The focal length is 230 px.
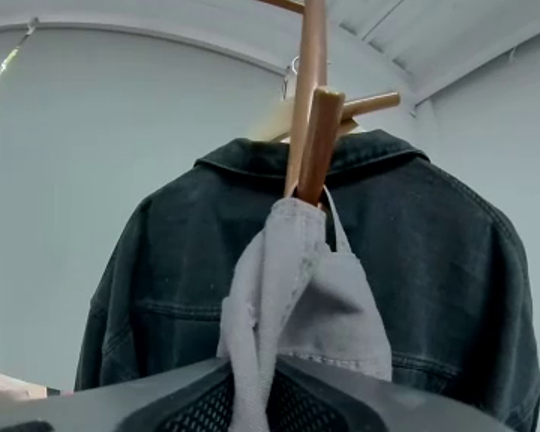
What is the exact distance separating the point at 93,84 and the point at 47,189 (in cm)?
68.6

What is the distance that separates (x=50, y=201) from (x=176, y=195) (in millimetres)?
1149

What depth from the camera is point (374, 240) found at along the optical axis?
0.196 m

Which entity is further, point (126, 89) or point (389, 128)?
point (389, 128)

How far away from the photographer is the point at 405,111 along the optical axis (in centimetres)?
178.1

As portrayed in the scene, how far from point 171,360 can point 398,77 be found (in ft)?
7.664

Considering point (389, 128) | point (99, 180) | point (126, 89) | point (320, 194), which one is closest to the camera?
point (320, 194)

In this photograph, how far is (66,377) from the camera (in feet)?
2.297

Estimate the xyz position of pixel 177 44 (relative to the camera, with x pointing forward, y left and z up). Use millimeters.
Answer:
(1325, 602, 1201)

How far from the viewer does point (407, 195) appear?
20.4cm

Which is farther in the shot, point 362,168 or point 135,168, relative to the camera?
point 135,168

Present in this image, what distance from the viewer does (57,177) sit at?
902 mm

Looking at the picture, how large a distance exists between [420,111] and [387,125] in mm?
531

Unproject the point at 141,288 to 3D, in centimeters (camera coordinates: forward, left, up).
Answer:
(24.0, 15.6, -8.6)

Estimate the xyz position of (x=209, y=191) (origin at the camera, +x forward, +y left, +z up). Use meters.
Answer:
(0.265, 0.072, 0.030)

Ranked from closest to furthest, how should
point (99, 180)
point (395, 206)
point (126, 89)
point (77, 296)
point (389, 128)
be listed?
point (395, 206) → point (77, 296) → point (99, 180) → point (126, 89) → point (389, 128)

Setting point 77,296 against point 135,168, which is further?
point 135,168

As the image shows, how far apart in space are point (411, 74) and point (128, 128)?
2.255m

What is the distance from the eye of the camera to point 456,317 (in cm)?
16.0

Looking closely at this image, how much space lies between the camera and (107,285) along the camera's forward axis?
24.5 centimetres

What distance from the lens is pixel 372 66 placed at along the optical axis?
1592 mm

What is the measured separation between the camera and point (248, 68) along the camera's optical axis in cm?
149.2

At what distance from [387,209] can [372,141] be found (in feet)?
0.226
